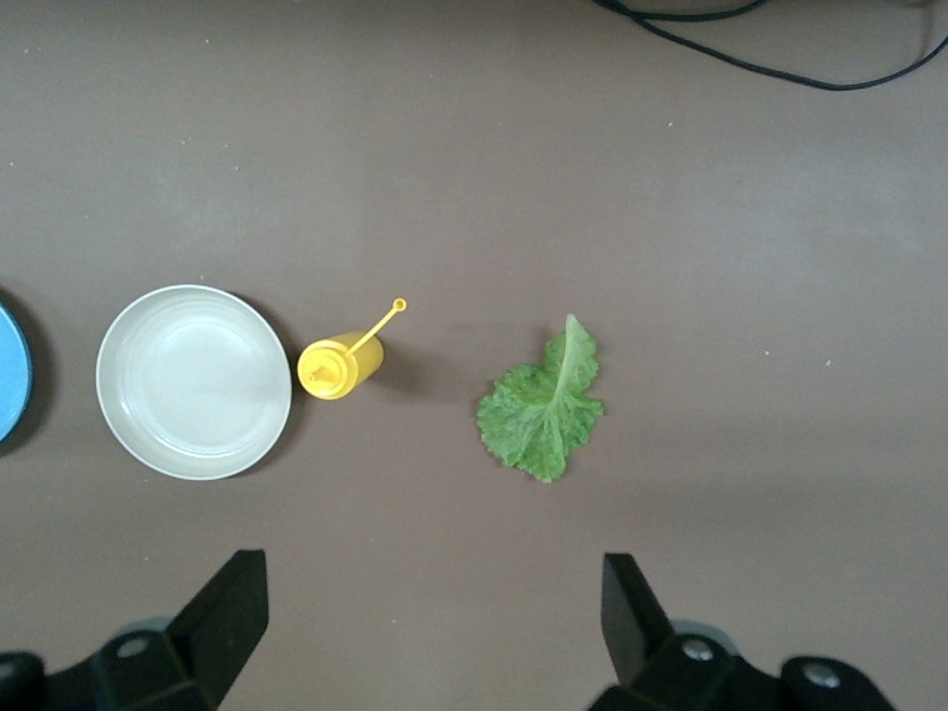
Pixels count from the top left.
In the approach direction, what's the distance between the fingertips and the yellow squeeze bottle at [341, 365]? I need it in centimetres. Roughly 27.8 centimetres.
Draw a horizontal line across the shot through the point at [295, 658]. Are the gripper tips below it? No.
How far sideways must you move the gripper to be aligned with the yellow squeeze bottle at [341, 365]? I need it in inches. Left by 3.5 inches.
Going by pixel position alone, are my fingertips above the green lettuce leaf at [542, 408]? No.
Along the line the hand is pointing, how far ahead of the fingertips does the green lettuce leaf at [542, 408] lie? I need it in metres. Roughly 0.407 metres.
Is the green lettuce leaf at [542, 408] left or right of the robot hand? Right.
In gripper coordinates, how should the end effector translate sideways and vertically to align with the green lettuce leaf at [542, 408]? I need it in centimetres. Right by 8.0 centimetres and down by 3.8 centimetres.
